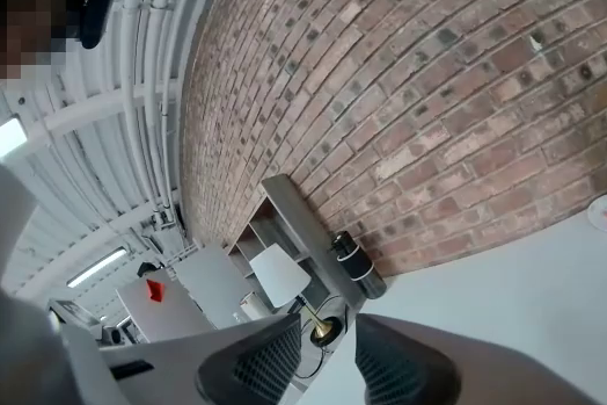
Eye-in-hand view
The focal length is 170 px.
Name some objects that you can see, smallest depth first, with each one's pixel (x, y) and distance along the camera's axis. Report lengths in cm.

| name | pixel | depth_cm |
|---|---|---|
| table lamp | [284, 281] | 51.8 |
| black bottle | [355, 260] | 54.7 |
| gray shelf | [283, 218] | 61.9 |
| white paper roll | [251, 305] | 101.3 |

